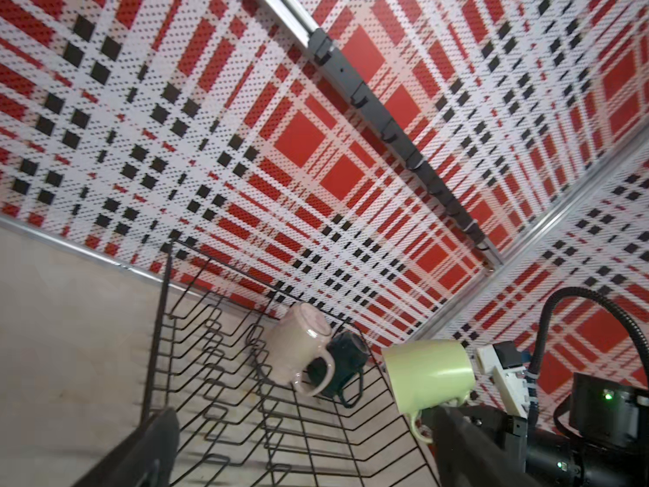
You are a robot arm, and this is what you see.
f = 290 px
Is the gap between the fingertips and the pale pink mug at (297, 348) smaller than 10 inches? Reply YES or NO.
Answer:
NO
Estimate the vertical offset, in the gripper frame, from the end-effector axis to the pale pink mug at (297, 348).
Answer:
down 9.8 inches
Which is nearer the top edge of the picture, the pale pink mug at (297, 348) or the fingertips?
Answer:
the pale pink mug at (297, 348)
